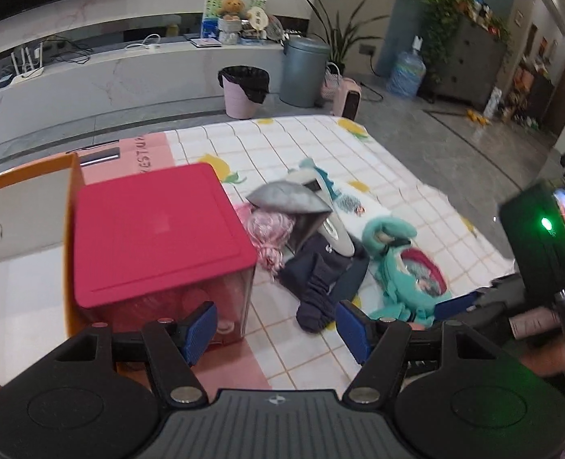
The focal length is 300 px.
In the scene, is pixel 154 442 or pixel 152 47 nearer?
pixel 154 442

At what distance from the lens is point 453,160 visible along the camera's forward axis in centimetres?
156.9

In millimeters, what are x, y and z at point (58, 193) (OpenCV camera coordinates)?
(-229, -38, 246)

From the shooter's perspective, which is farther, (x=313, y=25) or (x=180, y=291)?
(x=313, y=25)

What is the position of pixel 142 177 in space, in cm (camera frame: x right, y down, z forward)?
(-11.1, -4.2, 22.1)

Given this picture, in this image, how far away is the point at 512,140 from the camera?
2401 mm

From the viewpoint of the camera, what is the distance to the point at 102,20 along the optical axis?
1.127 meters

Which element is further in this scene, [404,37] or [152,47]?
[404,37]

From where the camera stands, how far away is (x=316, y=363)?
0.839 ft

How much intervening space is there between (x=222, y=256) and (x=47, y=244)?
0.255 meters

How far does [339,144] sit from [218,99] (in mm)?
1246

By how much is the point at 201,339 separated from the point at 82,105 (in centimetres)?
164.0

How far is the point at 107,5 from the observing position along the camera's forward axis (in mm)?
1073

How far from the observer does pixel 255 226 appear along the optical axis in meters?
0.324

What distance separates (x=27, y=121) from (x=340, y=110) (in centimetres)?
168.9

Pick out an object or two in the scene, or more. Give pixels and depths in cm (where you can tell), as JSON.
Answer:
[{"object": "red-lidded box", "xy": [157, 231], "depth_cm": 18.6}, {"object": "lemon-print cloth", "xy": [377, 175], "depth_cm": 48.3}, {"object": "open orange-rimmed box", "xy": [11, 215]}]

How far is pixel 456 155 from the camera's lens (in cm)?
163.3

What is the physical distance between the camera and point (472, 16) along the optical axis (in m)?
1.841
